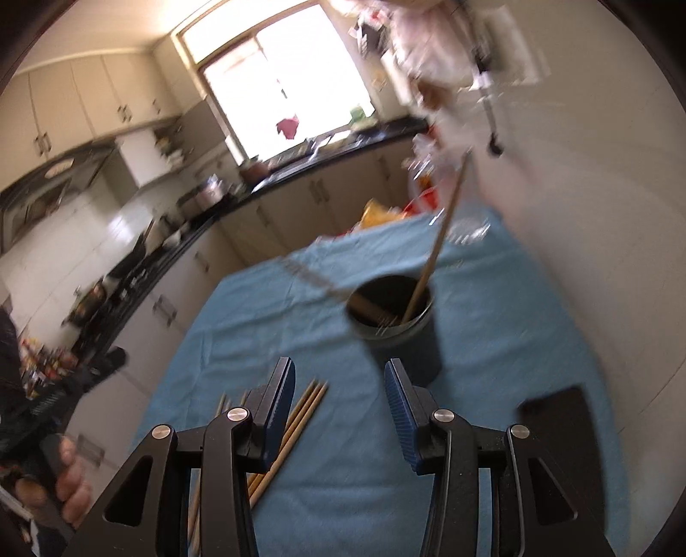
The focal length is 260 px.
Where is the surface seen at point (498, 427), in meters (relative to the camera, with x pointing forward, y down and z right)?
(0.184, 0.120, 0.146)

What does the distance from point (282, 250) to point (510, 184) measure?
1.456m

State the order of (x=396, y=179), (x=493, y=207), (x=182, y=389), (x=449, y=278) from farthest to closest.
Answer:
(x=396, y=179), (x=493, y=207), (x=182, y=389), (x=449, y=278)

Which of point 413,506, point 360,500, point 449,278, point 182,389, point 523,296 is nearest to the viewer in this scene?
point 413,506

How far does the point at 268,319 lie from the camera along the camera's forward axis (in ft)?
1.519

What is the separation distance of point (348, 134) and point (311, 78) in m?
0.667

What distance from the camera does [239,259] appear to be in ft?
5.779

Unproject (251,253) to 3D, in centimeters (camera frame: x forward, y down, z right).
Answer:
(175.6, -29.9, -60.5)

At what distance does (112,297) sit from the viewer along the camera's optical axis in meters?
1.080

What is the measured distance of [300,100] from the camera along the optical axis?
156.1 cm

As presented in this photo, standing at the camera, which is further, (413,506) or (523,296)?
(523,296)

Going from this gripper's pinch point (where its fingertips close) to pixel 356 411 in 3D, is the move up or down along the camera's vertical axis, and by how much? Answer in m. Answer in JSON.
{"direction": "down", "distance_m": 0.088}

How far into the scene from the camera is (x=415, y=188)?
16.37 inches

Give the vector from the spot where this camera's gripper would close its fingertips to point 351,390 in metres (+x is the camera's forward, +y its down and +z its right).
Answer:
(0.159, 0.072, 0.014)

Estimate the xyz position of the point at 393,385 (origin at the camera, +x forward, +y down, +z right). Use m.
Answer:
(0.097, 0.035, 0.022)

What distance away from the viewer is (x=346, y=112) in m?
1.595

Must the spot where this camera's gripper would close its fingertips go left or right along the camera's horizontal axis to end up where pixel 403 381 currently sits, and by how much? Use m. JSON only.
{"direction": "right", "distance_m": 0.024}

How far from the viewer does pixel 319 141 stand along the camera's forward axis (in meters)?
1.492

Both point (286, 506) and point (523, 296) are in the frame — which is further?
point (523, 296)

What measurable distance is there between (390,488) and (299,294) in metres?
0.366

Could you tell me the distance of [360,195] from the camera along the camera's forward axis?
4.635 ft

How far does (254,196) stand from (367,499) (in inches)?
63.64

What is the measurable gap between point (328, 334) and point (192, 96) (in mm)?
2325

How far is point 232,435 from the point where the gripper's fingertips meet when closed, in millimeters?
73

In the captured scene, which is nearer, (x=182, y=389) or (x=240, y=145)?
(x=182, y=389)

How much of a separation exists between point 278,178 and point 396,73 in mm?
975

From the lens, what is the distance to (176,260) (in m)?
1.228
